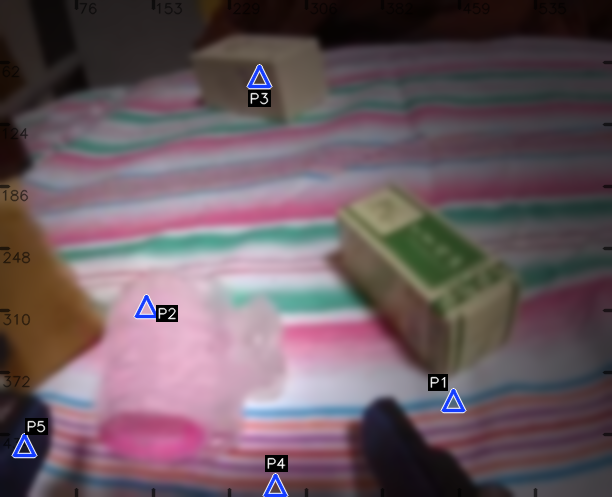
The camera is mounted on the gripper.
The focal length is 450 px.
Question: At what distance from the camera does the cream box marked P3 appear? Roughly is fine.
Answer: 30 cm

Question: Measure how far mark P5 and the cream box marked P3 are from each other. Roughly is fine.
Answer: 28 cm

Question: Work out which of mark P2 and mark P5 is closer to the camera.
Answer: mark P5

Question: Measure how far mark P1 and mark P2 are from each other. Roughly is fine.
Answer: 10 cm

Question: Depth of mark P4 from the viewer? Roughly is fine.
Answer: 12 cm

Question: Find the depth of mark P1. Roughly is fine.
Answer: 13 cm

